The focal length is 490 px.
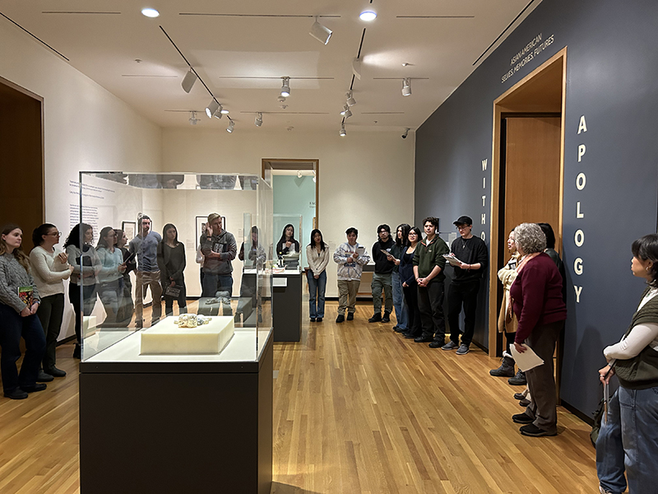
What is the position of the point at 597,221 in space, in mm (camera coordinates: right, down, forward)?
(1835, -177, 3365)

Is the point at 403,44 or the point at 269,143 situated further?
the point at 269,143

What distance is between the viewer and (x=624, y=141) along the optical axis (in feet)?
10.0

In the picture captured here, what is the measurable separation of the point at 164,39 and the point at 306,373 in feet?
12.4

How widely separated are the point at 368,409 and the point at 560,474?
1.48m

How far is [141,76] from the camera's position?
260 inches

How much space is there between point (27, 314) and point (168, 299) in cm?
267

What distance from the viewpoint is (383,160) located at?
10250 mm

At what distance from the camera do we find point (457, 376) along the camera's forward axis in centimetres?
484

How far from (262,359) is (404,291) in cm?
495

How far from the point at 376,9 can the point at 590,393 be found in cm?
359

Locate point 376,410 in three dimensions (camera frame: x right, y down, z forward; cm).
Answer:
(38, 129, 390)

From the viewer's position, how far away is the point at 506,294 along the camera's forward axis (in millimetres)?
4363

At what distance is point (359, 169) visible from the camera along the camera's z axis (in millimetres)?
10242

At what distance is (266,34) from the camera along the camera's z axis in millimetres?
5055

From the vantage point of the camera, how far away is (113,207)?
203 centimetres

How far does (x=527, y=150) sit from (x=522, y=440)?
3248 mm

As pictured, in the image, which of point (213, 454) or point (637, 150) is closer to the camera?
point (213, 454)

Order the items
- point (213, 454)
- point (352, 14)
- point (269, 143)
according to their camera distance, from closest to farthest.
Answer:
point (213, 454), point (352, 14), point (269, 143)

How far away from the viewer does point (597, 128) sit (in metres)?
3.37

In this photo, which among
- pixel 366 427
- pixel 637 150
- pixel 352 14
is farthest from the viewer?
pixel 352 14

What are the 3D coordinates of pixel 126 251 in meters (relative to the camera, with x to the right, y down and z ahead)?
(-0.85, 0.02, 2.06)

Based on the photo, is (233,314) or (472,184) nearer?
(233,314)
